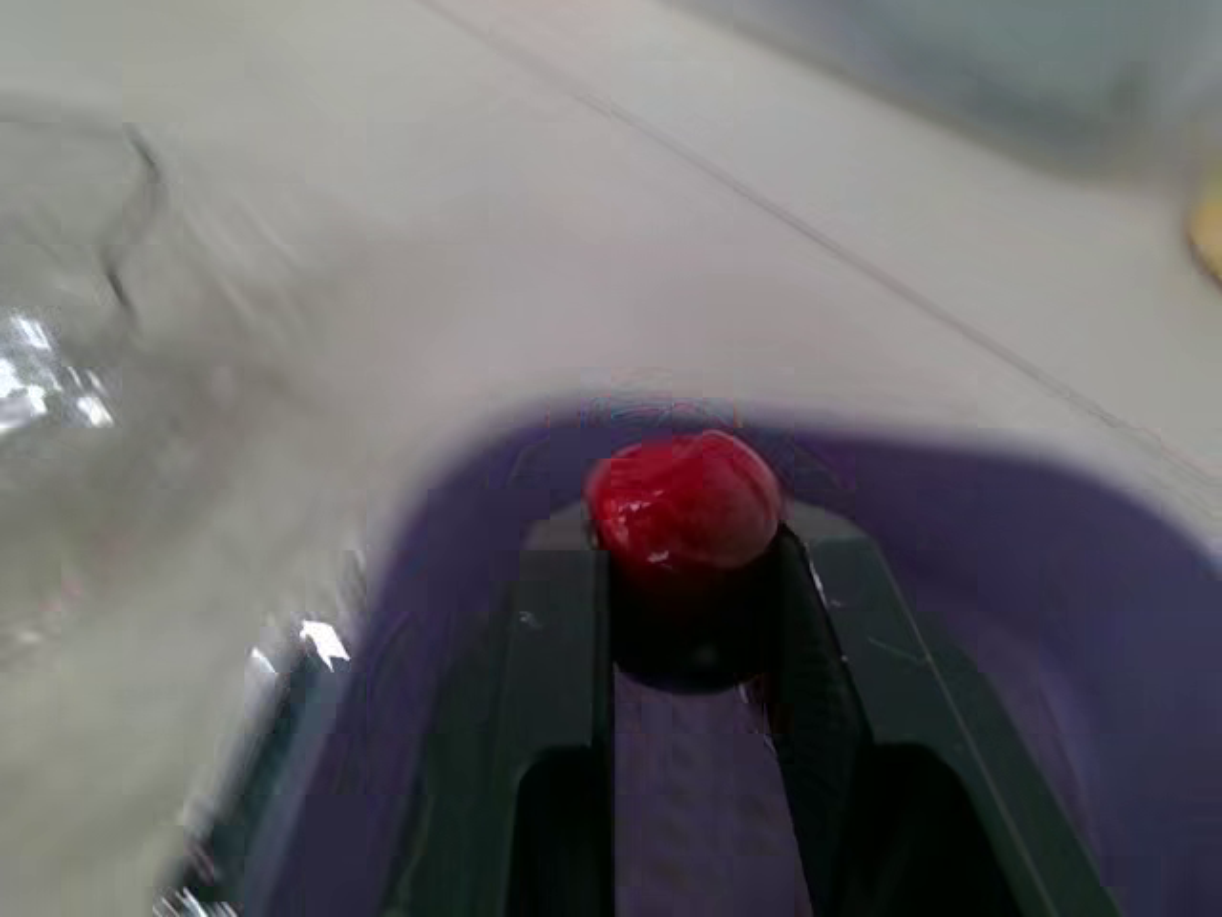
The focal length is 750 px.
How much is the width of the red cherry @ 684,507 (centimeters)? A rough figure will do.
2 cm
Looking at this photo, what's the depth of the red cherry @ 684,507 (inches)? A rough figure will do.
3 in
